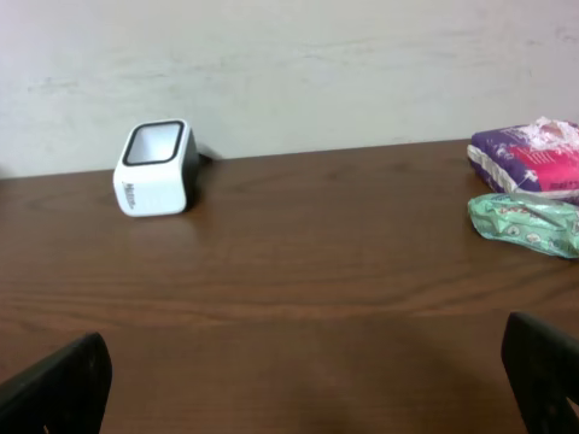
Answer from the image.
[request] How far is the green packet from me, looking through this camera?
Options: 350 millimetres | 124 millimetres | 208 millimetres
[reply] 350 millimetres
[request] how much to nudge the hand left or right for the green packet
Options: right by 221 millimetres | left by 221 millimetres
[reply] right by 221 millimetres
